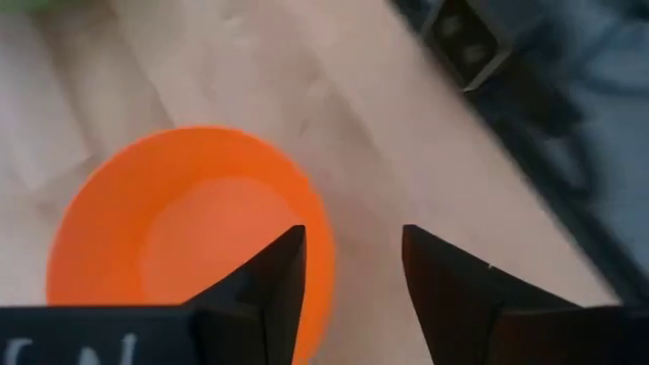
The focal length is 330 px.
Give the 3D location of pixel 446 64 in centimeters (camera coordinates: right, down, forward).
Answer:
(6.6, -6.4, 18.0)

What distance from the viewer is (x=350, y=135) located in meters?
0.185

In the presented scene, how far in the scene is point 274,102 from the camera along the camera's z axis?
192 millimetres

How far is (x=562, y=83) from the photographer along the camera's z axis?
0.595 feet

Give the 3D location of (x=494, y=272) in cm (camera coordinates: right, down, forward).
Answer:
(3.6, 1.9, 7.0)

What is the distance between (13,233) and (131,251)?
79 millimetres

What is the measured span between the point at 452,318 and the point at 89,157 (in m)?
0.209

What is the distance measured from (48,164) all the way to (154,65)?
0.084m

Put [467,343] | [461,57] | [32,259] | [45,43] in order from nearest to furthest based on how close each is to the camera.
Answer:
[467,343], [461,57], [32,259], [45,43]

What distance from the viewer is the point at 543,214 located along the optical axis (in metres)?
0.170

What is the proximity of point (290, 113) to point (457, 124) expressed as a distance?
0.093 m

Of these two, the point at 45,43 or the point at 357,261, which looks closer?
the point at 357,261

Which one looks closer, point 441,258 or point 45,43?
point 441,258

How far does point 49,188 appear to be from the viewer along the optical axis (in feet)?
0.623

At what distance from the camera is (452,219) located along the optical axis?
173 mm

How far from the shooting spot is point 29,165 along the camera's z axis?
19.4 cm

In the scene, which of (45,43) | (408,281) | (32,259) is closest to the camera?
(408,281)

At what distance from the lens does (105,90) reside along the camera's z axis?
0.201m

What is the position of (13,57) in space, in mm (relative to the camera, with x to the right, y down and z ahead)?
(-196, -79, 209)

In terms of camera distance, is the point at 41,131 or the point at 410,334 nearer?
the point at 410,334

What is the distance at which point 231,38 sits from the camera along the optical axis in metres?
0.202

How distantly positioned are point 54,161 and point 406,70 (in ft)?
0.696
